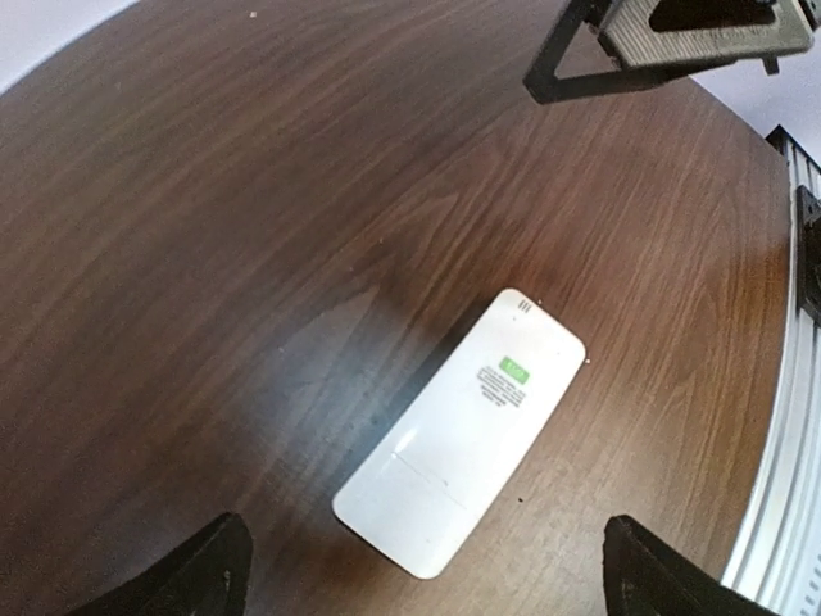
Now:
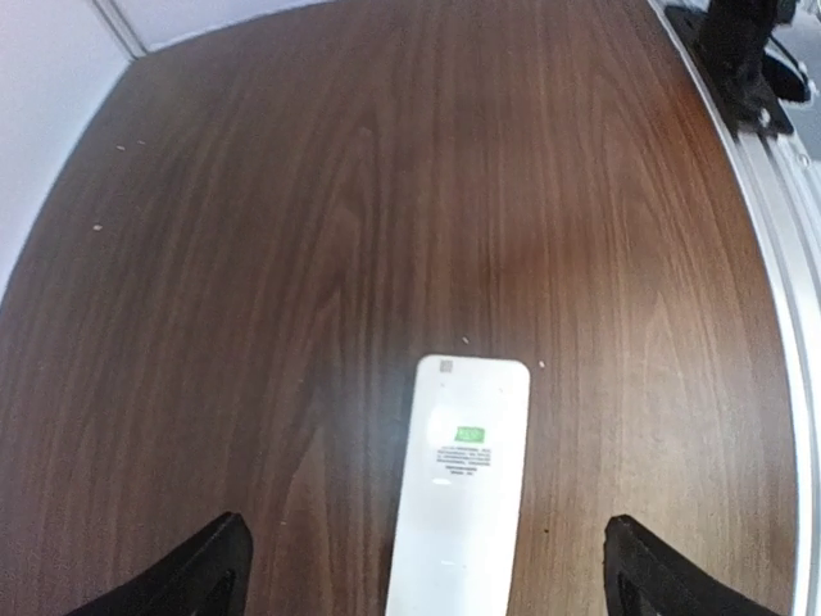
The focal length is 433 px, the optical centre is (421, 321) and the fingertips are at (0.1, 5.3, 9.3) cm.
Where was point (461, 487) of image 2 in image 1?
[484, 410]
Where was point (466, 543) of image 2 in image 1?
[459, 462]
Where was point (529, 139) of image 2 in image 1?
[659, 196]
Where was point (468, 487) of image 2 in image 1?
[490, 415]
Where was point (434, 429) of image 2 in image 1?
[487, 348]
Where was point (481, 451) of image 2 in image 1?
[517, 391]
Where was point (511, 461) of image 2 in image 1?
[536, 415]
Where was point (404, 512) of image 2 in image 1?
[419, 402]
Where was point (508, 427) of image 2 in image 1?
[548, 386]
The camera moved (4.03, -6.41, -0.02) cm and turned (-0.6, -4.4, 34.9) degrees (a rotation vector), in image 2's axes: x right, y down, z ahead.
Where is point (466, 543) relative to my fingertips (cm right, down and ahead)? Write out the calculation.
Same point in image 1: (459, 462)
Lens distortion: too large to triangulate
Depth ≈ 17.4 cm
Right of the camera ≈ 2.0 cm
Down from the camera ≈ 9.9 cm
From the fingertips = (right, down, depth) - fingertips = (2.0, 9.9, 17.4) - (0.1, 5.3, 9.3) = (1.9, 4.6, 8.1) cm
Between the fingers? no
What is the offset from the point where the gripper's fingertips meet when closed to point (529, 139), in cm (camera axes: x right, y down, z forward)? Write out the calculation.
Same point in image 1: (659, 196)
Lens distortion: too large to triangulate
Depth ≈ 27.8 cm
Right of the camera ≈ 7.5 cm
Down from the camera ≈ -12.7 cm
From the fingertips = (right, down, depth) - fingertips = (7.5, -12.7, 27.8) - (0.1, 5.3, 9.3) = (7.4, -18.0, 18.5) cm
Between the fingers? no
